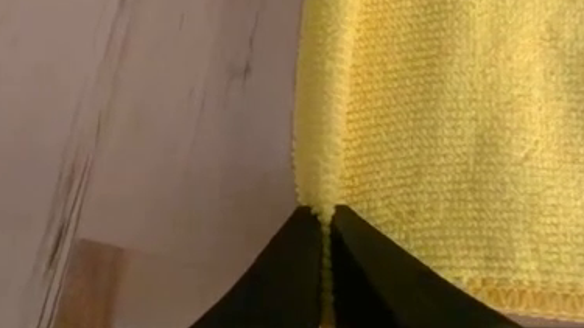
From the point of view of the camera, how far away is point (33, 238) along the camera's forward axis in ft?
0.355

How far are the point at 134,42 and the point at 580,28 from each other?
0.102m

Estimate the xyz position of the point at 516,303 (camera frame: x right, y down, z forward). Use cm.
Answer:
(4.7, 2.9, 10.8)

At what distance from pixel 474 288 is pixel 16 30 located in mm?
117

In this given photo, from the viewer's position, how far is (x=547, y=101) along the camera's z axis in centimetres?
11.4

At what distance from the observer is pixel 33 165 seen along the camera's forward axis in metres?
0.110

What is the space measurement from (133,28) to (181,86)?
18 mm

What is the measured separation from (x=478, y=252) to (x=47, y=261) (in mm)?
92

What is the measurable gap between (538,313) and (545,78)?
5.1cm

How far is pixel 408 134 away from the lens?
4.41 inches

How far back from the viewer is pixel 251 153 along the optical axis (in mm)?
112

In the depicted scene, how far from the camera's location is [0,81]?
0.112 meters

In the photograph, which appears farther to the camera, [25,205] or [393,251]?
[25,205]

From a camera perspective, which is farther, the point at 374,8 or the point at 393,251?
the point at 374,8

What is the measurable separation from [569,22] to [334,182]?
6.6 centimetres

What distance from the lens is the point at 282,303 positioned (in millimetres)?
65

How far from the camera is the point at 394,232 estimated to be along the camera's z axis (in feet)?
0.357

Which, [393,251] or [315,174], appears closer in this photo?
[393,251]

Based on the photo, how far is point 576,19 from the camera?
116mm

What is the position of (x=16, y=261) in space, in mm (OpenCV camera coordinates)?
(-60, 21, 108)

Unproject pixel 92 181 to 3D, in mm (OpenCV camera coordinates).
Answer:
(-44, 4, 110)
